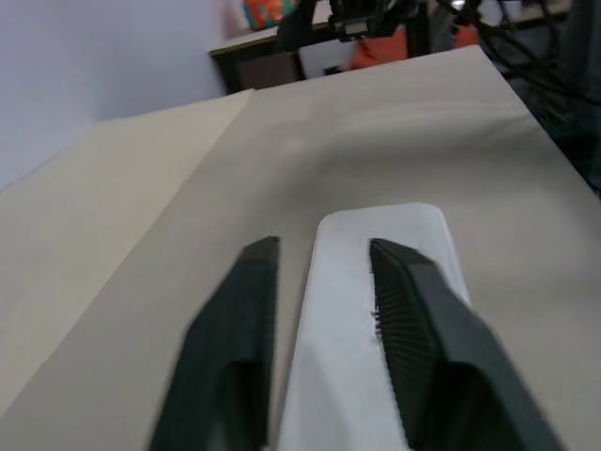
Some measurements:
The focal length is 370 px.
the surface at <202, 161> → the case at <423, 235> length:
12.8 inches
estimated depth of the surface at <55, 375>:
9.9 inches
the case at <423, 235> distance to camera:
10.1 inches
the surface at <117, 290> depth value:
12.2 inches
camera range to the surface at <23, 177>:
25.8 inches
